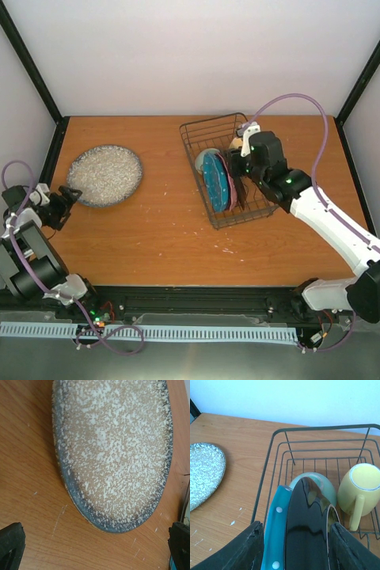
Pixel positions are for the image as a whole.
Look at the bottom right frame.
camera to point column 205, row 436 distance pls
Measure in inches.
Roughly 23.8 in.

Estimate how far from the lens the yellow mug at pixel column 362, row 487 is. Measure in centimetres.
The yellow mug at pixel column 362, row 487 sits about 24.7 cm away.

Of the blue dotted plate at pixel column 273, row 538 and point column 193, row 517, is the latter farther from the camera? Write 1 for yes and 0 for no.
1

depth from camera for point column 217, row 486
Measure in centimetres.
43.2 cm or so.

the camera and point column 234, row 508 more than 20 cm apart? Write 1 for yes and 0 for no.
1

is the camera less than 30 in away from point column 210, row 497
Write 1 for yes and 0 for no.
1

